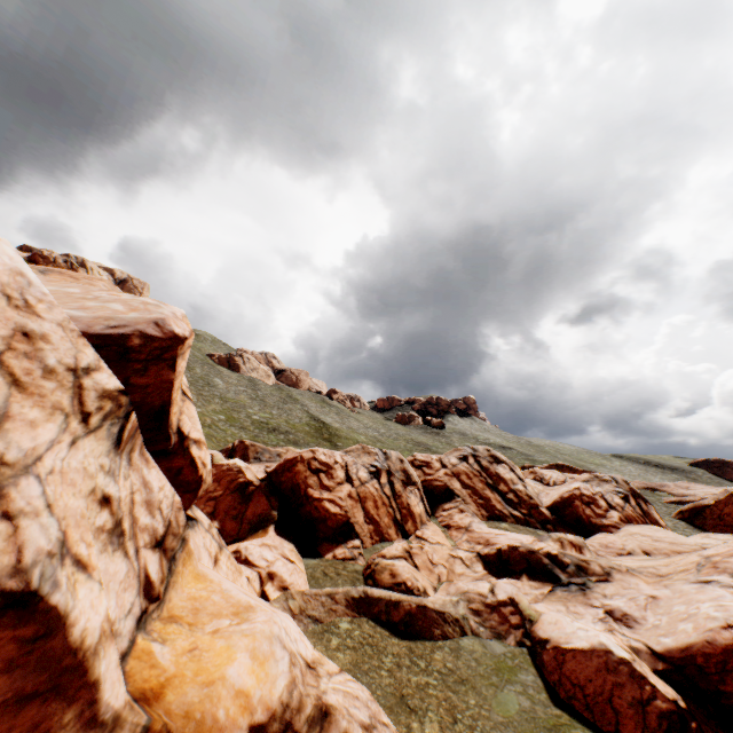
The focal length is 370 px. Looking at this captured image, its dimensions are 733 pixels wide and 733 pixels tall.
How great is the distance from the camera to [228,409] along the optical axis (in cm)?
6003

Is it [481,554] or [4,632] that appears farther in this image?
[481,554]

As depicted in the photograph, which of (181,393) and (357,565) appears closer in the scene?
(181,393)

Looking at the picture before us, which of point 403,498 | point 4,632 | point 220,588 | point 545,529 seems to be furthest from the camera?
point 545,529

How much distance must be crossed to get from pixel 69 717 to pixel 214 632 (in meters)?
3.72

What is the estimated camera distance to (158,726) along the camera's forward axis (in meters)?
6.51

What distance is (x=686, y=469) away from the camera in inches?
3110

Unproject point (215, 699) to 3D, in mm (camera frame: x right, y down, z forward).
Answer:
(-3071, 6784, 7473)

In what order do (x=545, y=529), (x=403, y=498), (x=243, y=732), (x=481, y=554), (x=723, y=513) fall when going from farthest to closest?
(x=723, y=513) → (x=545, y=529) → (x=403, y=498) → (x=481, y=554) → (x=243, y=732)

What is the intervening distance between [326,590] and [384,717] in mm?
11355

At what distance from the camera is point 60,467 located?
6910mm

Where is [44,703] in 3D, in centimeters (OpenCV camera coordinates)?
(-458, 479, 520)

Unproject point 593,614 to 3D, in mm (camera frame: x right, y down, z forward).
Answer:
(12794, 13954, 20625)

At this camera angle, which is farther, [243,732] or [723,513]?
[723,513]

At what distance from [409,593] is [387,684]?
654cm

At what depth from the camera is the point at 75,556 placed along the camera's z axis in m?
6.42

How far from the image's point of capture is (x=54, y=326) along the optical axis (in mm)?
7691

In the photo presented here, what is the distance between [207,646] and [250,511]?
19.1 metres

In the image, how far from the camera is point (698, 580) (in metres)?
21.1

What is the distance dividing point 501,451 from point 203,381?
60.6m

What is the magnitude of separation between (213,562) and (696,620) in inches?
882

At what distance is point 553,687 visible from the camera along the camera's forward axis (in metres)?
16.8

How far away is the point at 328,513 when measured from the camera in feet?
90.0
